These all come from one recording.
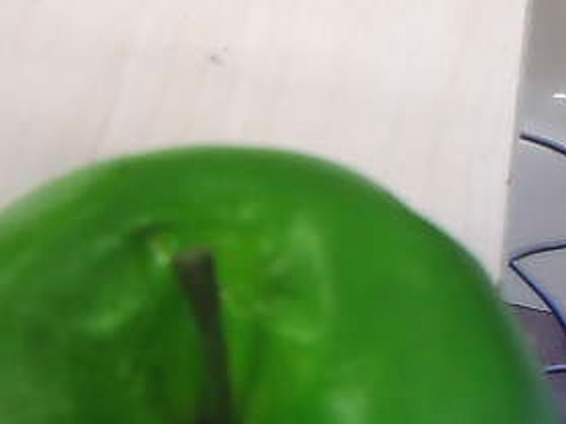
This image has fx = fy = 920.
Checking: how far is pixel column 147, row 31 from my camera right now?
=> 19.7 cm
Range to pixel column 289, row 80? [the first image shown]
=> 19.2 cm
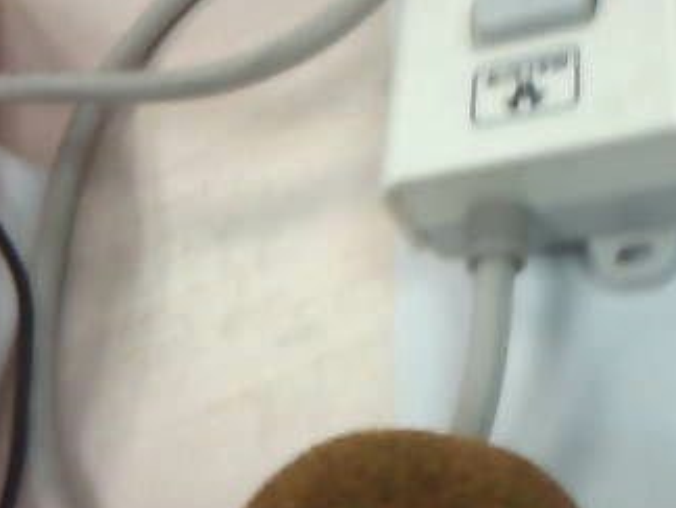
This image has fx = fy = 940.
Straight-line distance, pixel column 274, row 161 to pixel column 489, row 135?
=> 8.6 cm
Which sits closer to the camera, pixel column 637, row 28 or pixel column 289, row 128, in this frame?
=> pixel column 637, row 28
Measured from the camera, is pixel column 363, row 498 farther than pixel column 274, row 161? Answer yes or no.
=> no
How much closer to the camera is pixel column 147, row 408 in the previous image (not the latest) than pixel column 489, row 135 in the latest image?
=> 6.5 cm
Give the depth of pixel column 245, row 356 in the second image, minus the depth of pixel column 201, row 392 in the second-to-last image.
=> 11.1 cm
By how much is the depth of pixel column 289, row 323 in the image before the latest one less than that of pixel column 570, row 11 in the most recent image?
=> 6.5 cm
